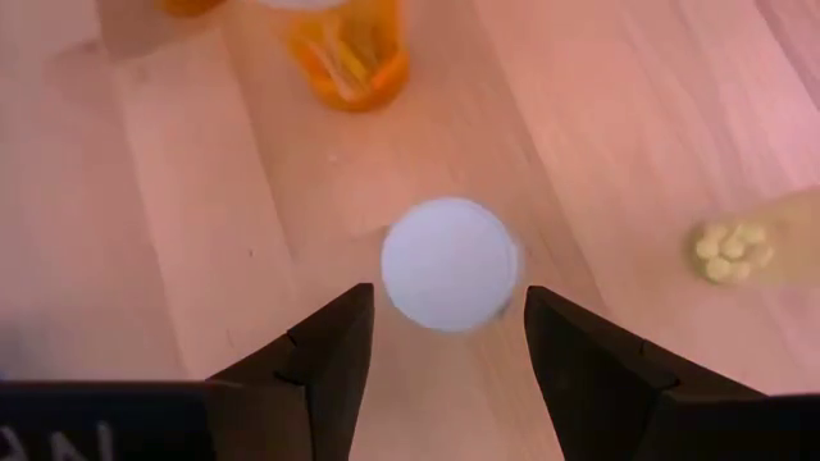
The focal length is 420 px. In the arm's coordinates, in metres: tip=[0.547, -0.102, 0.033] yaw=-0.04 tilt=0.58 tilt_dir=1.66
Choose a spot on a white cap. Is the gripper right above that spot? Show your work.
White cap: pixel (451, 264)
Going straight down, the gripper lands at: (451, 307)
Error right in the image ≈ 0.001 m
Error up in the image ≈ 0.007 m
Image right, in the arm's axes = (cos(yaw), sin(yaw)) = (cos(-0.04), sin(-0.04)) = (0.999, -0.040)
Image up, in the arm's axes = (-sin(yaw), cos(yaw)) = (0.040, 0.999)
Move = error right · image right + error up · image up = 0.001 · (0.999, -0.040) + 0.007 · (0.040, 0.999) = (0.001, 0.007) m
Target = tip + move = (0.547, -0.102) + (0.001, 0.007) = (0.548, -0.095) m
Length of the move = √(0.001² + 0.007²) = 0.007 m
Lined up (within 0.02 m)? 0.007 < 0.02, so yes
